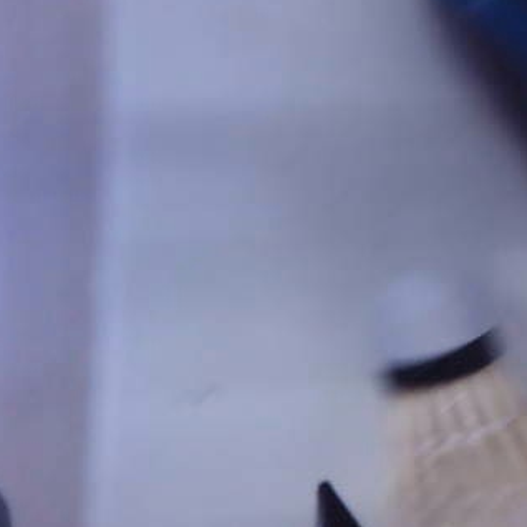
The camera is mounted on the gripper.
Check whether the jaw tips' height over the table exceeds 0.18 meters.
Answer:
No
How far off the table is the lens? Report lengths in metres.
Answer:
0.172
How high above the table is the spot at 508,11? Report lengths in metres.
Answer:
0.028
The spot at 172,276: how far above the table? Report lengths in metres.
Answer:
0.000
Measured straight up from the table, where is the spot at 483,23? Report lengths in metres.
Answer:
0.023
